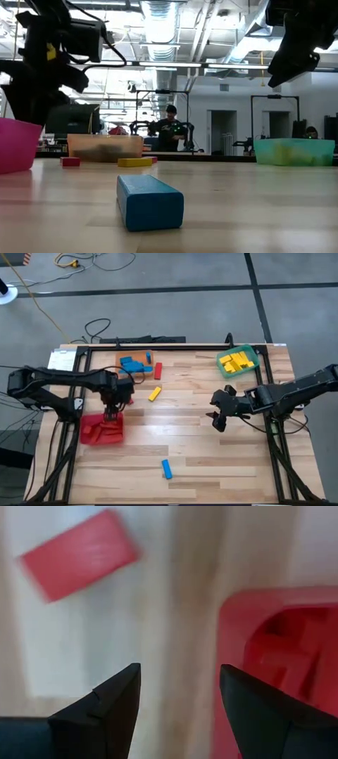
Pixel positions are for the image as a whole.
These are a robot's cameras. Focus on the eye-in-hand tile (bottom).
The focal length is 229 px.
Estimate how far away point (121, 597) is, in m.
0.149
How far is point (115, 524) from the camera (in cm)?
11.9
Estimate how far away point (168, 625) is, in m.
0.160
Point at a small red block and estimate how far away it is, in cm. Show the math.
Position in the image: (79, 555)
Edge pixels: (36, 581), (126, 531)
Apparent span = √((126 - 36)² + (581 - 531)²) = 103 px
Physical span ≈ 5.7 cm
Depth = focal length × physical span / apparent span = 229 × 5.7 / 103 = 12.7 cm
